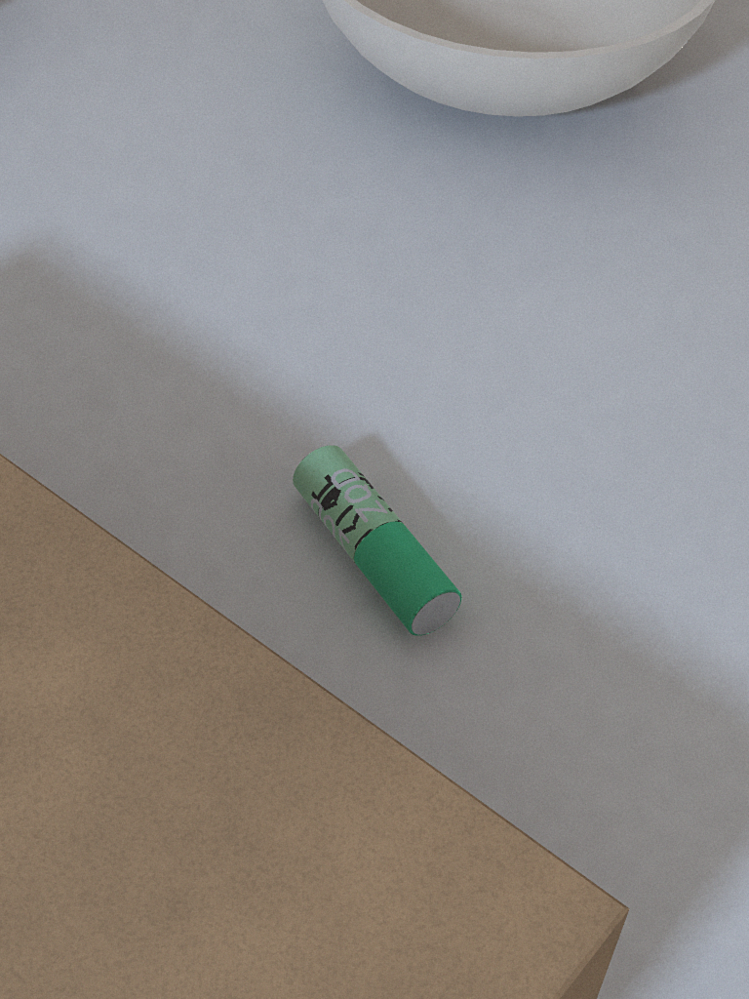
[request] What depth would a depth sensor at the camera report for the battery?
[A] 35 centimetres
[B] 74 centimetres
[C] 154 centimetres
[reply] [A] 35 centimetres
